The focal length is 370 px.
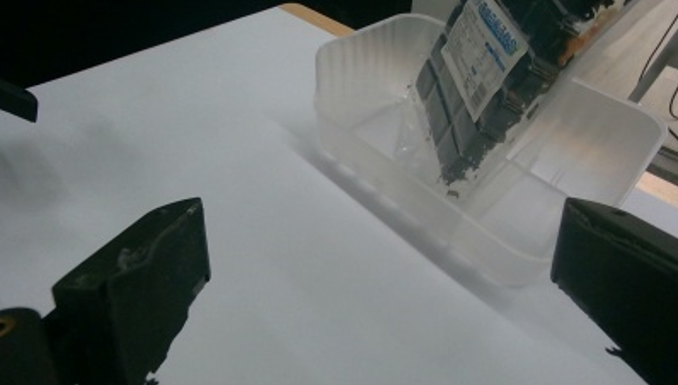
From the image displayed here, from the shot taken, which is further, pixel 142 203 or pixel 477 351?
pixel 142 203

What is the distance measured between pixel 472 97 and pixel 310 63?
25.2cm

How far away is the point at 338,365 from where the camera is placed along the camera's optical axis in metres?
0.227

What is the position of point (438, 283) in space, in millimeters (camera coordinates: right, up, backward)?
(71, -65, -264)

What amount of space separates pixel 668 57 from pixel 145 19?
173.5 centimetres

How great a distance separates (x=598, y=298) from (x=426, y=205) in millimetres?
194

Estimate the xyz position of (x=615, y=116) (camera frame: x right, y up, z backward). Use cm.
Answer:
(20.5, 5.6, -26.8)

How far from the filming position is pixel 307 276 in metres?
0.266

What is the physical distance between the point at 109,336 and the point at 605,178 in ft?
1.117

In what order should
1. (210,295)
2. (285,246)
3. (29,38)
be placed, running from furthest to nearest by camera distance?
(29,38) > (285,246) > (210,295)

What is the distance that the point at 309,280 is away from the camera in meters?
0.265

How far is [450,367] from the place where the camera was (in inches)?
8.94

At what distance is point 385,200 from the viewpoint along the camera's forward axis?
31.4 cm

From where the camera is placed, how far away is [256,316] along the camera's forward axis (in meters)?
0.247

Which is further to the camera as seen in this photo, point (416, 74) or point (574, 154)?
point (416, 74)

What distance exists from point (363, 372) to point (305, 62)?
0.363 m

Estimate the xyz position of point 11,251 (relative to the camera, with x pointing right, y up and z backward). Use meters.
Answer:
(-0.239, -0.043, -0.273)

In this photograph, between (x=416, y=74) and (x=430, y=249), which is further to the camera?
(x=416, y=74)

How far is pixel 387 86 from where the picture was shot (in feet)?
1.291

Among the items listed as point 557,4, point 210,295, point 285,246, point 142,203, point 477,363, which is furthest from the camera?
point 142,203

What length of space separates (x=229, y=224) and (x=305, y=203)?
0.063 meters

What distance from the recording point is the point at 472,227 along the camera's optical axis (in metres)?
0.240

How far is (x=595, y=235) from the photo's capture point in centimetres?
7.5
